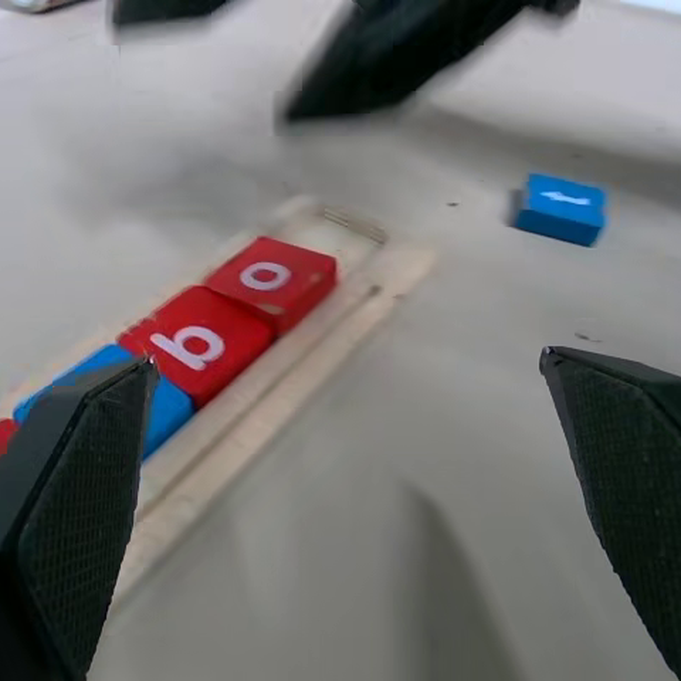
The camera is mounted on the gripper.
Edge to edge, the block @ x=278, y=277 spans 0.03 m.
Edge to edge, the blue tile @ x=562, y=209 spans 0.03 m.
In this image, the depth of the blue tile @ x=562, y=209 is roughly 0.21 m.
